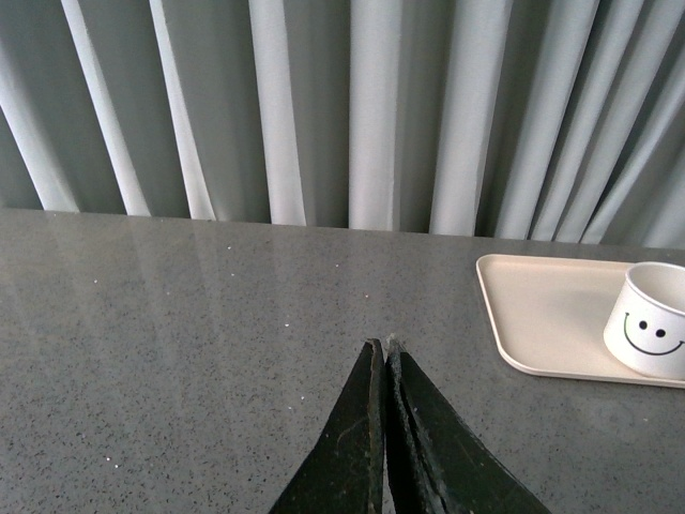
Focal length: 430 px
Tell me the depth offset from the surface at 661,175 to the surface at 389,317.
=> I'd say -0.108 m.
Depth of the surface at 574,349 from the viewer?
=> 0.450 m from the camera.
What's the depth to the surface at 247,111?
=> 0.633 m.
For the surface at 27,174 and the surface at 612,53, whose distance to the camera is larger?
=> the surface at 27,174
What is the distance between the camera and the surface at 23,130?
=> That's 0.647 m.
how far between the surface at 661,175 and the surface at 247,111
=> Estimated: 0.605 m.
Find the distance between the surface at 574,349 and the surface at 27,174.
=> About 0.867 m, straight-line.
